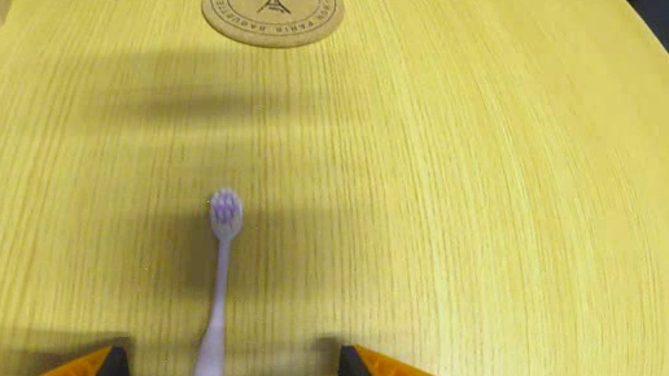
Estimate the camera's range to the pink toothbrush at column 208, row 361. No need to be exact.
15 cm

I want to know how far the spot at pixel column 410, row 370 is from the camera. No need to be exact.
13 cm

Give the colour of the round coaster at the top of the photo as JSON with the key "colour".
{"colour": "brown"}

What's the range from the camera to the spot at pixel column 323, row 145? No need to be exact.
21 cm

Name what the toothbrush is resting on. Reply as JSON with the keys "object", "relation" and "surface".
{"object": "toothbrush", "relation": "on", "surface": "wooden table"}

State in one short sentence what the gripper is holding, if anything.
The gripper isn't holding anything.

